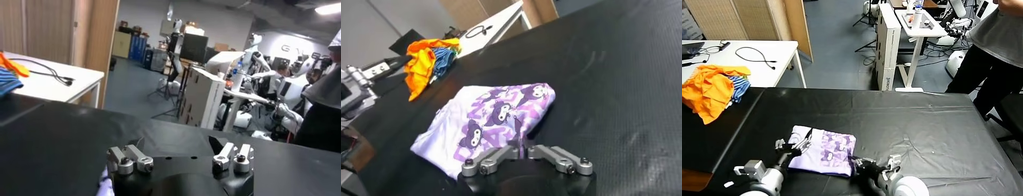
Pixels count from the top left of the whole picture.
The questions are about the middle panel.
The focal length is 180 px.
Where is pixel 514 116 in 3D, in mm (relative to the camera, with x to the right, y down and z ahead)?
(1, 22, 238)

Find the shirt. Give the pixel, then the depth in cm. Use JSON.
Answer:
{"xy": [495, 117], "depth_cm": 25.8}

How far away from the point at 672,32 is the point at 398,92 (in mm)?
1331

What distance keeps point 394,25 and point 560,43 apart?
3.73 metres

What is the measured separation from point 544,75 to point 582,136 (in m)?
0.17

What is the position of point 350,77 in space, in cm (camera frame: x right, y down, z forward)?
(-18.3, -2.5, 19.7)

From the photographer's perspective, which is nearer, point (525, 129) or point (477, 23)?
point (525, 129)

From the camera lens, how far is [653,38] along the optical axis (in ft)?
0.84

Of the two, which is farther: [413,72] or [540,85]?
[413,72]

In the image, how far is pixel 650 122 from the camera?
0.575 feet

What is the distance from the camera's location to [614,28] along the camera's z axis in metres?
0.33

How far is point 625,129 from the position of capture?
0.18 m

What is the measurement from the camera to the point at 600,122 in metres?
0.21

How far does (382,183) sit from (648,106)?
506mm

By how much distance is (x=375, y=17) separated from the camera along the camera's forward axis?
9.684ft

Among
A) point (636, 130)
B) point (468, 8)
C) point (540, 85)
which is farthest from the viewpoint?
point (468, 8)

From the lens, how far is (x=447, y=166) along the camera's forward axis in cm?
27.0

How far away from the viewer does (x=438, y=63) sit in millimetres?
814
